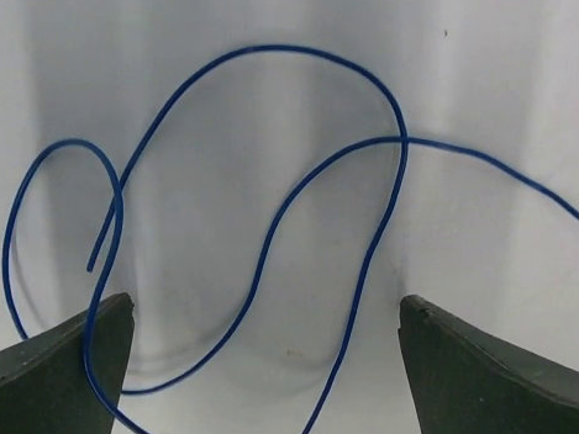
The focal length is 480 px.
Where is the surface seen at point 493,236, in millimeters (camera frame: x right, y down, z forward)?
(63, 6, 152)

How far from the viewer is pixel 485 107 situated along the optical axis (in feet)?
0.47

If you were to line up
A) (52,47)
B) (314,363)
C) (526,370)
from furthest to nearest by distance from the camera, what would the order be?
1. (314,363)
2. (52,47)
3. (526,370)

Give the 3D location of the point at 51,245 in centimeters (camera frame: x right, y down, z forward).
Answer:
(-7.5, 0.9, 14.8)

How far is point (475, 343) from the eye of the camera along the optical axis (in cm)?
10.0

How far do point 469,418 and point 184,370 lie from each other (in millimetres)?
96

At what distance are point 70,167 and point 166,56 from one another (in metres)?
0.04

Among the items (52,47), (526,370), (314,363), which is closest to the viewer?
(526,370)

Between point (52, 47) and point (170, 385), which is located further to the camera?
point (170, 385)

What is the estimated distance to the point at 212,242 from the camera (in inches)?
5.88

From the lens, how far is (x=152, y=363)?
0.16m

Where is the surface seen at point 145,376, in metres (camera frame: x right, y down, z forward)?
(-0.049, 0.054, 0.158)

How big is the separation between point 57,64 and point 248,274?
83 mm

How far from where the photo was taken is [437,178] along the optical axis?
147 mm

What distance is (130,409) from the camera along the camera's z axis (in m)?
0.16

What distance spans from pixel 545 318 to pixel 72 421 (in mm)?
144

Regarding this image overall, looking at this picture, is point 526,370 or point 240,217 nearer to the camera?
point 526,370

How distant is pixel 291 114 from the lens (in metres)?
0.14

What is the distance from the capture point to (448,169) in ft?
0.48

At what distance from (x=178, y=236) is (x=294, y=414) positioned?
0.07 meters

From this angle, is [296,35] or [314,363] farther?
[314,363]

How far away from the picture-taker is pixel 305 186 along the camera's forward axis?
14.7 cm

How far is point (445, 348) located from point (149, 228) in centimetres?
9.1
